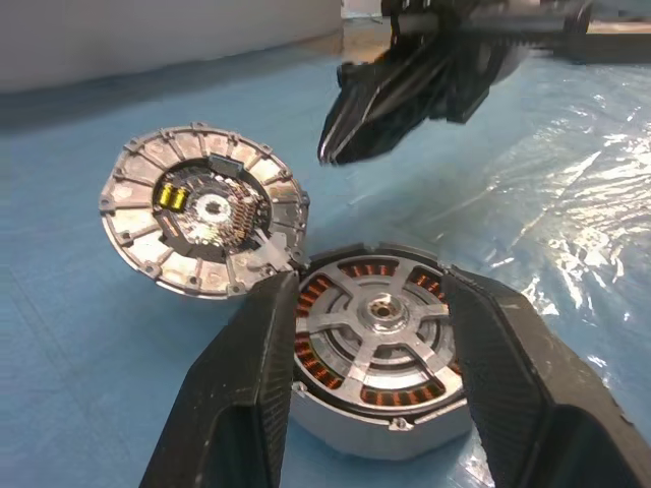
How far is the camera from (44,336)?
193 mm

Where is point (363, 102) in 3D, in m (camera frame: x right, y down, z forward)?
(0.014, -0.057, 0.154)

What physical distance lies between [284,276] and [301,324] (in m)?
0.064

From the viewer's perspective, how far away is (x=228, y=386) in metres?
0.065

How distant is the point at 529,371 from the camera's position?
0.064m

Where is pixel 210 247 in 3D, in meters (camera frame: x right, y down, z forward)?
(-0.050, 0.000, 0.172)

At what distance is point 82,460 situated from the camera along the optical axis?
5.71 inches

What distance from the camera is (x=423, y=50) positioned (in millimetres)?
169

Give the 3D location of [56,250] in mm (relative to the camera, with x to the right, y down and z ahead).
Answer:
(-172, 2, 249)

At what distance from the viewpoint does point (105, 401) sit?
165mm

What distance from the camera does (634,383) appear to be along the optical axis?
168 mm

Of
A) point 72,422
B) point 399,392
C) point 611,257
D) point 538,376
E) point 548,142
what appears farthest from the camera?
point 548,142

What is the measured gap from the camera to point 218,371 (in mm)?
68

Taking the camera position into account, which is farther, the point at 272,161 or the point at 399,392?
the point at 272,161

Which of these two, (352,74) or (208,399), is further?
(352,74)

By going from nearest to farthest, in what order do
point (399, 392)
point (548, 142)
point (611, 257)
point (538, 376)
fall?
point (538, 376), point (399, 392), point (611, 257), point (548, 142)

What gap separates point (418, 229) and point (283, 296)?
0.190 meters

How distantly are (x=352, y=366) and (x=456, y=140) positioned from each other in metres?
0.309

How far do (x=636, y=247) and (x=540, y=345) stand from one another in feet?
0.784

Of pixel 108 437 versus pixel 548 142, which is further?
pixel 548 142

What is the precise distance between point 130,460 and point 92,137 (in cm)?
36.2

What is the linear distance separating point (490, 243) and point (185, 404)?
228 millimetres

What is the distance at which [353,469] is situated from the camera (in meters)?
0.141
